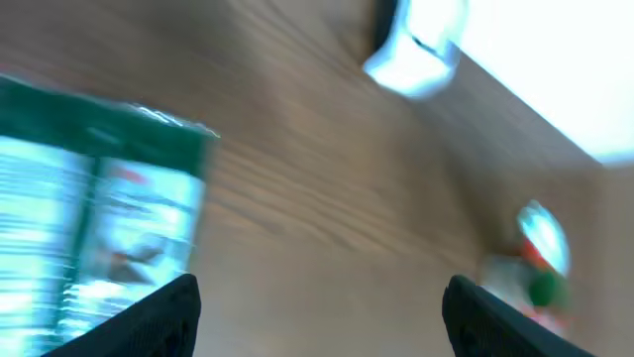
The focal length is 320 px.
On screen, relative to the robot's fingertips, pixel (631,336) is lower.
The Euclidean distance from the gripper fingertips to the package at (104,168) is 20.2 cm.
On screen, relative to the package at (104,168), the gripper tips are lower.
